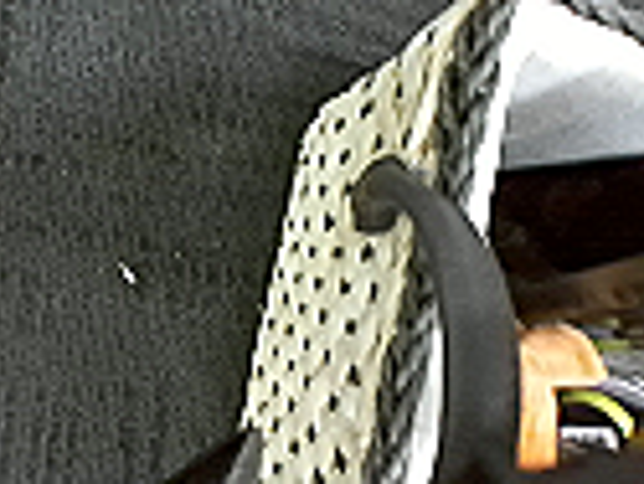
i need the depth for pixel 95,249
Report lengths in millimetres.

I'd say 254 mm.

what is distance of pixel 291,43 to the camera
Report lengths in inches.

Somewhere near 11.7 in.

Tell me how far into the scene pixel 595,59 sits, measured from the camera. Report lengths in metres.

The camera is 0.159 m from pixel 595,59.

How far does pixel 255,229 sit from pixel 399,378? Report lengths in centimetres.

Roughly 17.0 cm.

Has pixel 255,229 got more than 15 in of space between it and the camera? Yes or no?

no

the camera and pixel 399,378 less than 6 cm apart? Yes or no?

no

